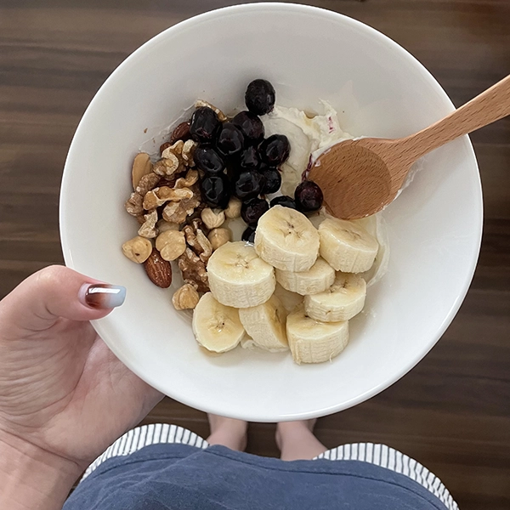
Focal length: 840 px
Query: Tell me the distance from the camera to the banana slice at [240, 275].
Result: 41.6 cm
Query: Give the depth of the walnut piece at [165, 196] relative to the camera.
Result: 42.3 cm
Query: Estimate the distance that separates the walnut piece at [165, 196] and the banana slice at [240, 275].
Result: 5.5 cm
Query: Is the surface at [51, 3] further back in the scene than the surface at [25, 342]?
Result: yes
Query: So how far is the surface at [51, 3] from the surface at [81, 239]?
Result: 17.8 cm
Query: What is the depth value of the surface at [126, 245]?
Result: 42.1 cm
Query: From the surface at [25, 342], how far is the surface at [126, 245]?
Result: 6.8 cm
